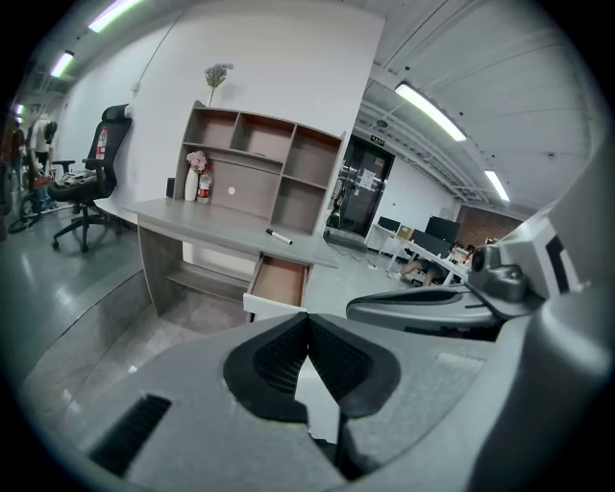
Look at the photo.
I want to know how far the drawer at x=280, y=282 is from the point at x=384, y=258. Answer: about 376.3 cm
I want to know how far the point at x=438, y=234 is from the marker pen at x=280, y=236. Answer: about 258.7 cm
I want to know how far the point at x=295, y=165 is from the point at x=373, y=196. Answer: about 340.6 cm
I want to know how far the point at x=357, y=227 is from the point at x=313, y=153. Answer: about 334.0 cm
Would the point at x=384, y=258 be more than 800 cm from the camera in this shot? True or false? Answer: false
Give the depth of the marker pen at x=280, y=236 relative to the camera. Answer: about 60.6 cm
